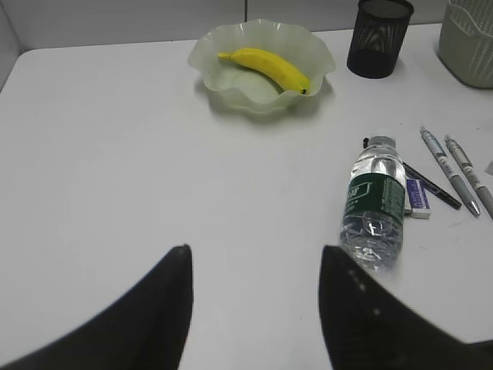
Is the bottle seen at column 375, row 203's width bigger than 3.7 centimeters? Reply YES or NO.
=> YES.
